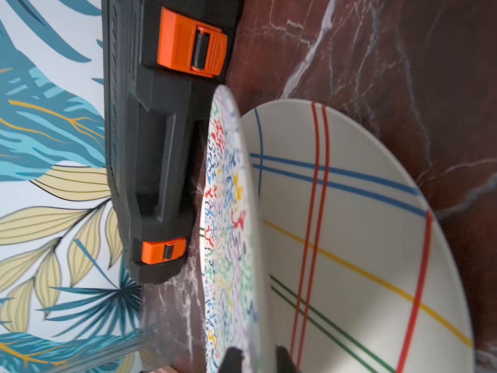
What's the camera's distance to the orange latch @ (192, 43)?
1: 843 mm 2: 412 mm 3: 202 mm
3: 202 mm
how far away is the plate @ (379, 344) from the camera in this shot
1: 132 mm 2: 233 mm
1: 132 mm
Distance between the plate @ (379, 344) and the orange latch @ (192, 43) please
1: 442 mm 2: 234 mm
2: 234 mm
